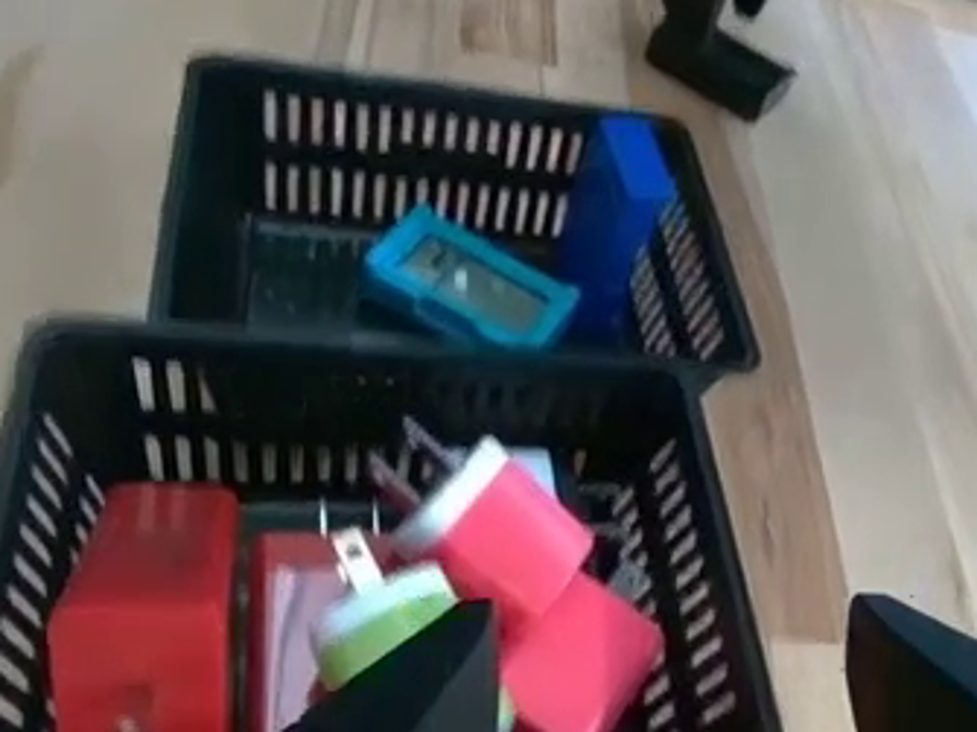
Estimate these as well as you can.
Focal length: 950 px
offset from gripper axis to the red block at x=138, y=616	Left 9.0 cm, down 2.5 cm.
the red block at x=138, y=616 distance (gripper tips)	10.4 cm.
